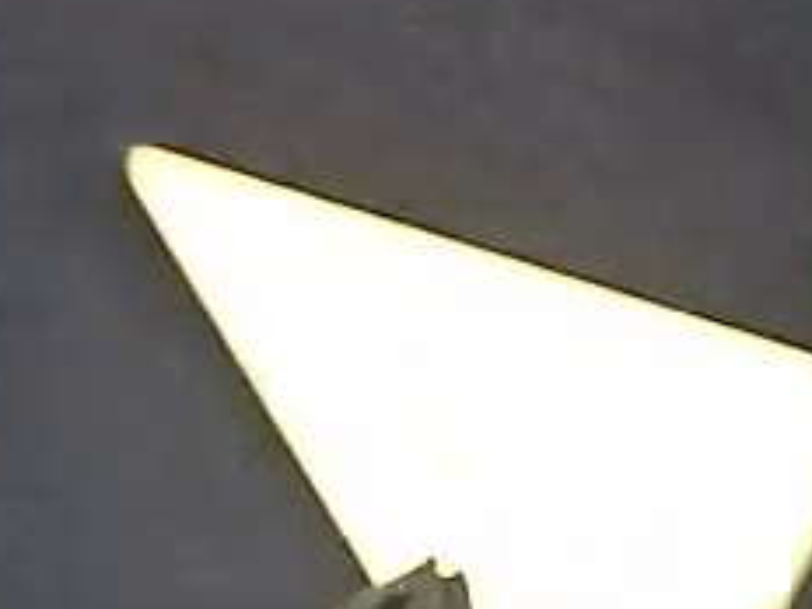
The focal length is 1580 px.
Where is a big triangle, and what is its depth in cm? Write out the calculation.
Position in the image: (628, 467)
Edge pixels: (358, 562), (738, 331)
Span in pixels = √((738 - 358)² + (562 - 331)²) = 445 px
True span ≈ 4.2 cm
Depth = focal length · true span / span in pixels = 1580 · 4.2 / 445 = 14.9 cm
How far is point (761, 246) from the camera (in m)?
0.15
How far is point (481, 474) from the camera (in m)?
0.15
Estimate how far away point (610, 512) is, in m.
0.15
